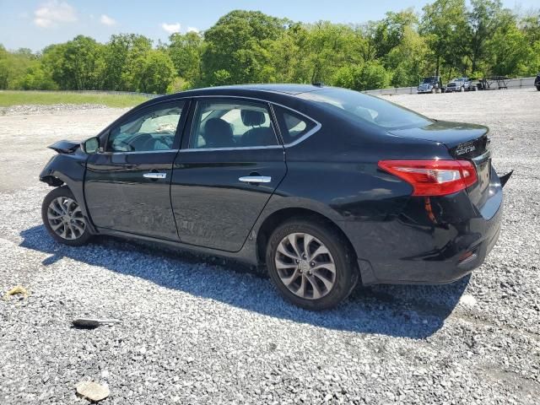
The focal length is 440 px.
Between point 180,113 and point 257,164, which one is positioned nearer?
point 257,164

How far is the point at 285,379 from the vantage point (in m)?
2.61

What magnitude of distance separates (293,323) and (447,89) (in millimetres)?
51440

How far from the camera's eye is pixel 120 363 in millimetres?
2832

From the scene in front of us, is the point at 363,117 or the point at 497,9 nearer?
the point at 363,117

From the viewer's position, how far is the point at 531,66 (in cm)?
6431

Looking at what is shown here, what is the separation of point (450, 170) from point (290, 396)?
66.7 inches

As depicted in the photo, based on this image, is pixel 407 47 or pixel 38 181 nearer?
pixel 38 181

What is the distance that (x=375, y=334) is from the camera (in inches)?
119

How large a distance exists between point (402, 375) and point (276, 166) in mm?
1638

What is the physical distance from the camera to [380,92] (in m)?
54.9

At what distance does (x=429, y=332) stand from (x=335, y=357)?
0.72 metres

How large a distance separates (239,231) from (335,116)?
1.19 metres

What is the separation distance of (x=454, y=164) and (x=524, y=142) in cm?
884

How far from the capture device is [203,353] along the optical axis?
114 inches

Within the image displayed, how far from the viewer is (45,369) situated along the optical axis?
2.81 meters

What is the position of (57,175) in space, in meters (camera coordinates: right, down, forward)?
(-2.31, -0.30, 4.77)

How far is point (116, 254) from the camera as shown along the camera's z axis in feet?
15.3

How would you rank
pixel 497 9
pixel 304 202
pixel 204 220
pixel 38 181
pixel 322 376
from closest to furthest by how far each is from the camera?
pixel 322 376 < pixel 304 202 < pixel 204 220 < pixel 38 181 < pixel 497 9

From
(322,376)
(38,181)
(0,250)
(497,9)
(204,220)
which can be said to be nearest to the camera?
(322,376)

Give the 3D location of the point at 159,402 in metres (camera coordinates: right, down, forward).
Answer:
(-0.62, 1.13, 2.47)

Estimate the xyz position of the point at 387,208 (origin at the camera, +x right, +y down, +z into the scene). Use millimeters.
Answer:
(769, 41, 2857)

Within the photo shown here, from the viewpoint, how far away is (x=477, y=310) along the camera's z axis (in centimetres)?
327
